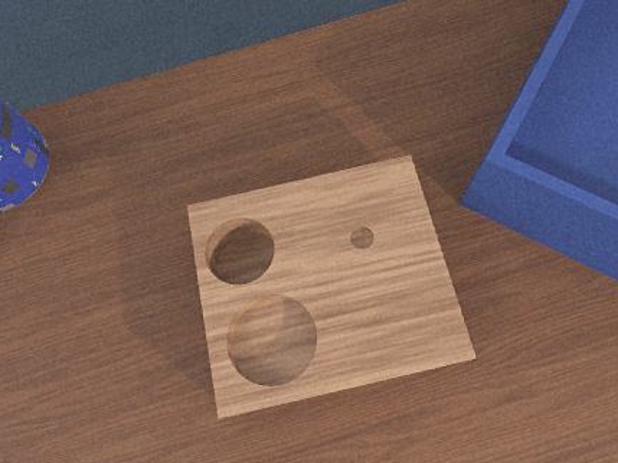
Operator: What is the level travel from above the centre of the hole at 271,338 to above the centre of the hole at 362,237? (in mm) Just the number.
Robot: 74
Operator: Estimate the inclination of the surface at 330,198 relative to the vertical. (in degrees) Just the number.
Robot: 90
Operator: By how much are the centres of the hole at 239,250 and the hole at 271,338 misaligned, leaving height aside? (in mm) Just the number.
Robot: 53
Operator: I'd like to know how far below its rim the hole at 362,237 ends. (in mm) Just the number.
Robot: 4
